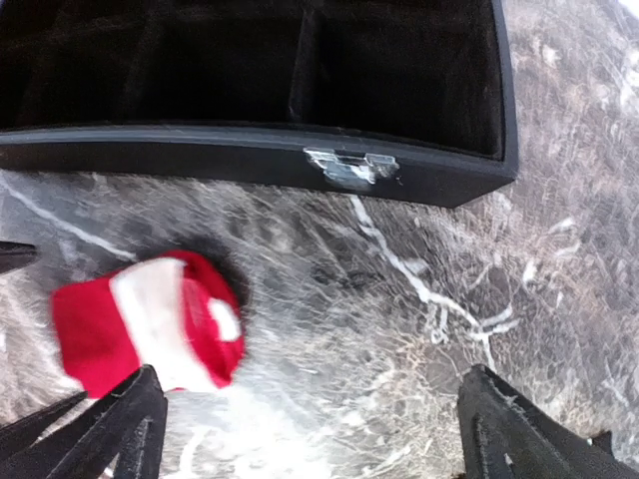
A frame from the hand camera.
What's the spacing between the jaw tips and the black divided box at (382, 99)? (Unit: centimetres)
16.7

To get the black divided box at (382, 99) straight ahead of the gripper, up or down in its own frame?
up

